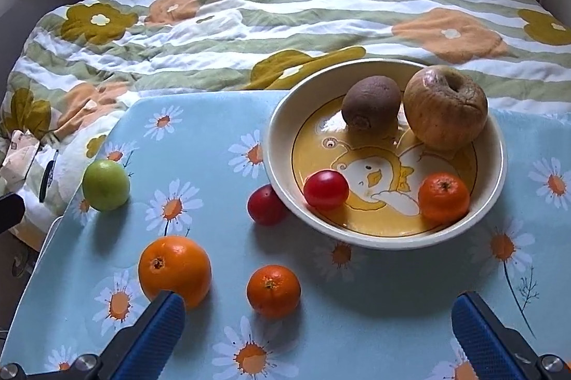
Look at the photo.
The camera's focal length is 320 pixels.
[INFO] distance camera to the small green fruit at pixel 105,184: 25.7 cm
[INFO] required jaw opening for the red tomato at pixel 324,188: 3.3 cm
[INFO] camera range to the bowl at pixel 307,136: 28.9 cm
